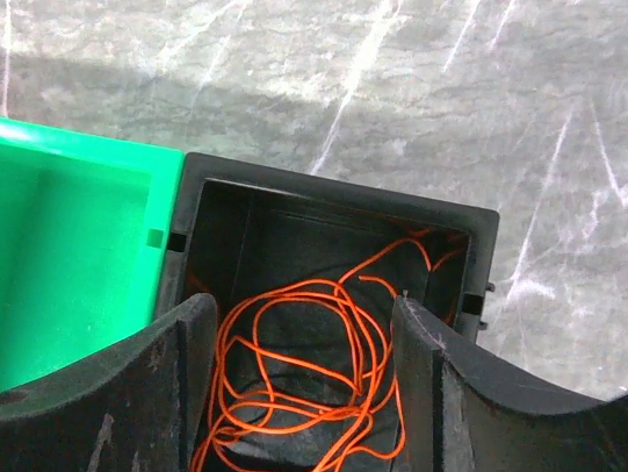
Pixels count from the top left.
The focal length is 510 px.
Q: Tell me the distance from the camera to the black bin seen at (333,200).
A: 18.8 cm
Q: how far away is the green bin seen at (31,155) from the camera in this shot
A: 21.9 cm
Q: How far is it from the green bin seen at (31,155) over to the black bin seen at (333,200)?
A: 13.5 cm
Q: What is the direct line distance between the surface at (182,383) and the surface at (41,29)?
A: 26.2 cm
Q: Tell me if the surface at (182,383) is farther away than the surface at (110,178). True or false?
A: false
Q: I'd like the distance from the camera to the surface at (471,230).
A: 18.2 cm
Q: How far does the surface at (41,29) lie from the point of view of this shot?
A: 29.0 cm
Q: What's the camera's distance to the surface at (368,247)?
A: 26.1 cm
